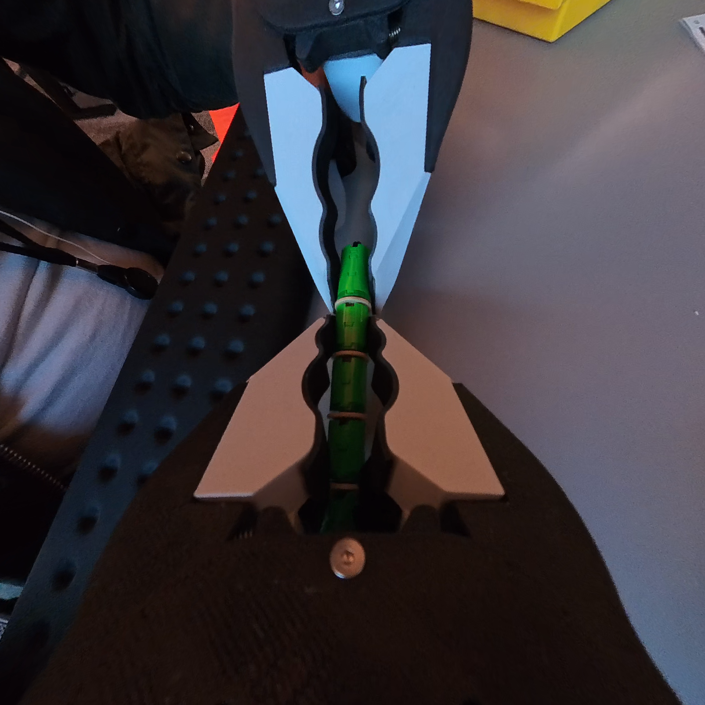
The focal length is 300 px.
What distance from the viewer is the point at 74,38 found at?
0.813ft

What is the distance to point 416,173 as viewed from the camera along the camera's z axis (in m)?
0.121

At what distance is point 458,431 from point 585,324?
115 millimetres

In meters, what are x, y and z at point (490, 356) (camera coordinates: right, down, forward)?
(0.069, 0.002, 0.149)

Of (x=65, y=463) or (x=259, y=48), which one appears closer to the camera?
(x=259, y=48)

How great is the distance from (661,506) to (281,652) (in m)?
0.151

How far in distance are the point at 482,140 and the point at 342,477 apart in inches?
9.14

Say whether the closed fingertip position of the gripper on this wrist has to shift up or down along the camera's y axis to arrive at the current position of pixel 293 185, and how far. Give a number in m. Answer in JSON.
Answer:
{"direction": "up", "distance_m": 0.061}

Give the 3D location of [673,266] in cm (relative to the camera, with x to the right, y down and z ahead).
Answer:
(16.0, -4.3, 14.7)

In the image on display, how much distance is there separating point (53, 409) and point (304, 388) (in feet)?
0.831

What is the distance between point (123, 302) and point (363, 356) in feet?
0.842

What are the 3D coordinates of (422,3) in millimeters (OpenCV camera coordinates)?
(25, -123, 104)

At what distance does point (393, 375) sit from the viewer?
0.100m

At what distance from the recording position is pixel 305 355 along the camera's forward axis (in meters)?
0.109

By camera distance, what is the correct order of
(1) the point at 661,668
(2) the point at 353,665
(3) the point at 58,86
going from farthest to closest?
(3) the point at 58,86 → (1) the point at 661,668 → (2) the point at 353,665

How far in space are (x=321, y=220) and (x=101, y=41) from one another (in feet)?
1.018

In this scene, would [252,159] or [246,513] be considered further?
[252,159]

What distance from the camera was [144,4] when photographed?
9.27 inches

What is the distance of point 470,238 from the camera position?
0.578 feet

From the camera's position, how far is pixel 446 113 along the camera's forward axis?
0.112 meters

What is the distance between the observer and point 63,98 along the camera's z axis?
127.4cm

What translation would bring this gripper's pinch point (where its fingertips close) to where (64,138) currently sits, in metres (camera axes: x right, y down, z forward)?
(-0.232, -0.160, 0.087)

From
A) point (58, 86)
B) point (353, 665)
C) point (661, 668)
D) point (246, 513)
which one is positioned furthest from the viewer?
point (58, 86)

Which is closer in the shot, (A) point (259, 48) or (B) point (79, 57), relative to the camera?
(A) point (259, 48)

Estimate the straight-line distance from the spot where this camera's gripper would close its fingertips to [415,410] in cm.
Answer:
7.7

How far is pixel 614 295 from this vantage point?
0.148 m

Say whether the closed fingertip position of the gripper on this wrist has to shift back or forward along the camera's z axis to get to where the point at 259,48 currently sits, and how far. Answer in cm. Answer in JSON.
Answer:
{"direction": "back", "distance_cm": 3.4}
